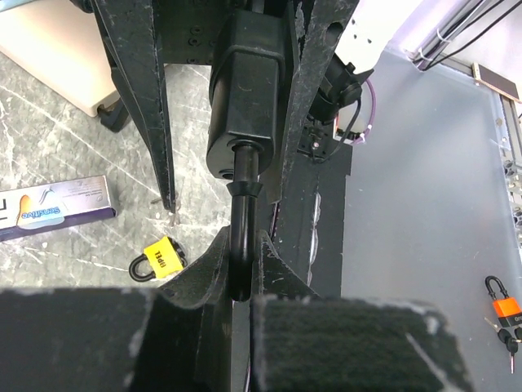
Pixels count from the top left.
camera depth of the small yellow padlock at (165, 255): 0.41 metres.
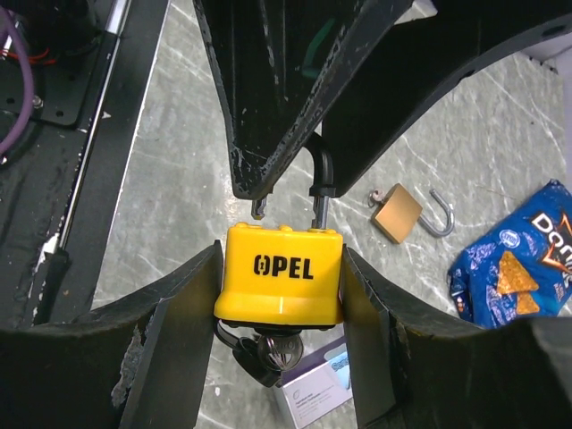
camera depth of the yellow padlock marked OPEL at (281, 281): 0.13 metres.
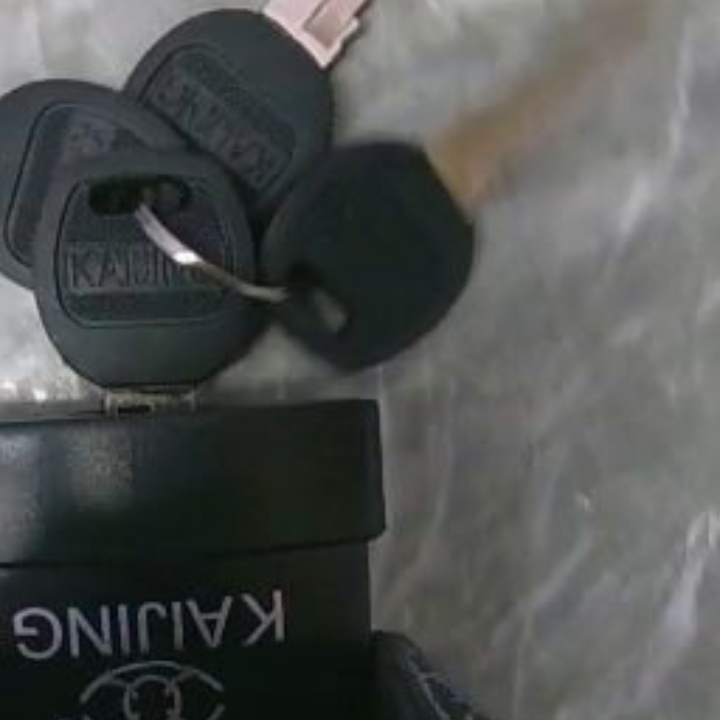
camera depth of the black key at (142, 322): 0.13 metres.
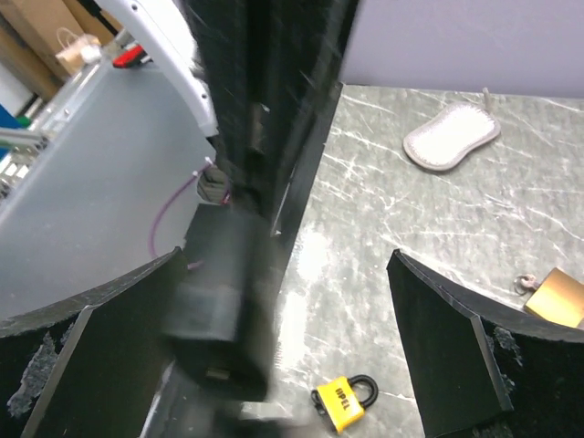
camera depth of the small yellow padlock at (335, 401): 0.38 metres.
